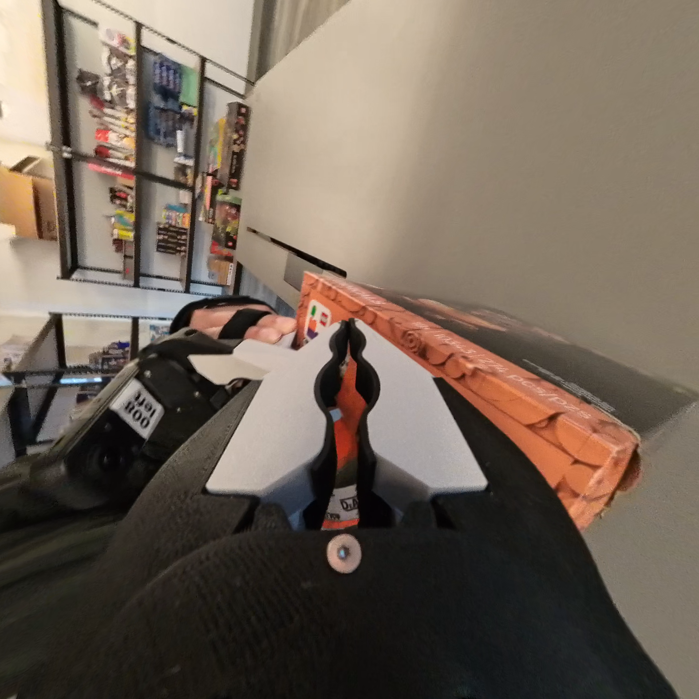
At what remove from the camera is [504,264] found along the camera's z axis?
1.172 feet

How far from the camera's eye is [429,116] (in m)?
0.490

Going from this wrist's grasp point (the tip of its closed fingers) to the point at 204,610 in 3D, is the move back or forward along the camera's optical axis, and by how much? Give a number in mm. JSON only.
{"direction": "back", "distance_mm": 109}

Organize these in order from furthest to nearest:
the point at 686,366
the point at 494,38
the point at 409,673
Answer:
the point at 494,38, the point at 686,366, the point at 409,673

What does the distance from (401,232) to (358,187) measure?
0.678 feet

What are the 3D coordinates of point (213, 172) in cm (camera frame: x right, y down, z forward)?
(-86.2, -111.8, 185.5)

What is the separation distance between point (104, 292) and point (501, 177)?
4.746m

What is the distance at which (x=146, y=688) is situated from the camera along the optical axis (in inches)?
1.47

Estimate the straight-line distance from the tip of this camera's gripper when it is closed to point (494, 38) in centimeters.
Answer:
47.0

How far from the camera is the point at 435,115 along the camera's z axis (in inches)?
17.36

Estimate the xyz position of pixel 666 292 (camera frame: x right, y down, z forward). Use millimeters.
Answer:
(266, -48, 246)

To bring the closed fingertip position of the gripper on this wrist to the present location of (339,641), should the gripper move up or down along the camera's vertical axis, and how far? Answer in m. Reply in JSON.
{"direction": "down", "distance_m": 0.054}

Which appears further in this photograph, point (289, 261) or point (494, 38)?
point (289, 261)

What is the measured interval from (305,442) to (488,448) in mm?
46

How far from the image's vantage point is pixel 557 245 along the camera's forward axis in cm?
31.1

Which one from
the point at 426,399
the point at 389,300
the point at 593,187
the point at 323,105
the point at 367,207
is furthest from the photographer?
the point at 323,105

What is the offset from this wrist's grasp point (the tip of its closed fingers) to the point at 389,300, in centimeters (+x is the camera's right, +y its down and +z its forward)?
(2.6, -1.7, 2.7)

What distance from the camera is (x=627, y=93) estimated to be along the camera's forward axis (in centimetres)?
26.7

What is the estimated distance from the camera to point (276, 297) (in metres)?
2.979

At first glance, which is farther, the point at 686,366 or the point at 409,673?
the point at 686,366

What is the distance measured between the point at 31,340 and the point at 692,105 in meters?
3.768

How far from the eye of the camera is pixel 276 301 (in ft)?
9.499

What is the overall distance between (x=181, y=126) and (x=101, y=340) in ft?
8.846

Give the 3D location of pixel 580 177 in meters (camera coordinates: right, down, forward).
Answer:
(0.232, -0.173, 0.294)

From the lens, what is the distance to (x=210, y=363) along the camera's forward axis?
0.190 m

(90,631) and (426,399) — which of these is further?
(426,399)

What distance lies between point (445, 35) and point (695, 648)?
78.0 cm
